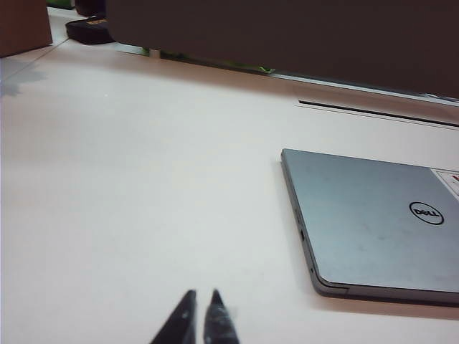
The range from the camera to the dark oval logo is 39 cm.
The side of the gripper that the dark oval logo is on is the right.
